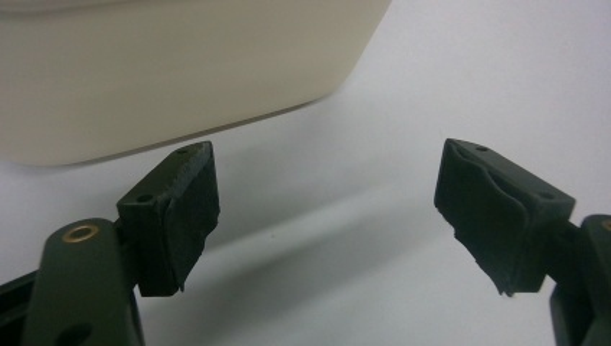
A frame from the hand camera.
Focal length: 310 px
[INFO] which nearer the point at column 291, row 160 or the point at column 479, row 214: the point at column 479, row 214
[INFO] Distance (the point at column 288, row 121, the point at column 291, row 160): 2.2cm
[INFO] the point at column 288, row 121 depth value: 16.2cm
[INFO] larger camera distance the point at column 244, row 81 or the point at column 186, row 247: the point at column 244, row 81
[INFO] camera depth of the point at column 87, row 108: 10.7cm
